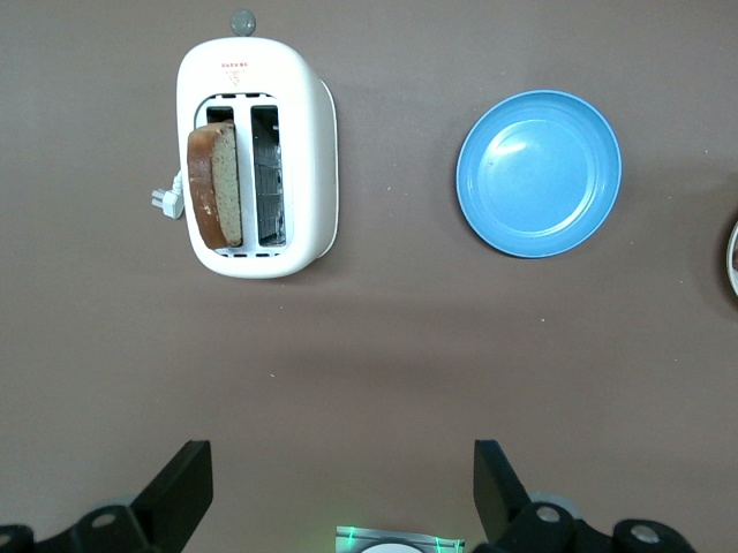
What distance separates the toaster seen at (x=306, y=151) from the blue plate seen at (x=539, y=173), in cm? roughly 30.2 cm
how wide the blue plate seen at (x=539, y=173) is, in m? roughly 0.197 m
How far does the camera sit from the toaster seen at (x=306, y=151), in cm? roughly 40.9 cm
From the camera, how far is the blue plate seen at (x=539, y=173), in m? roughly 0.550 m
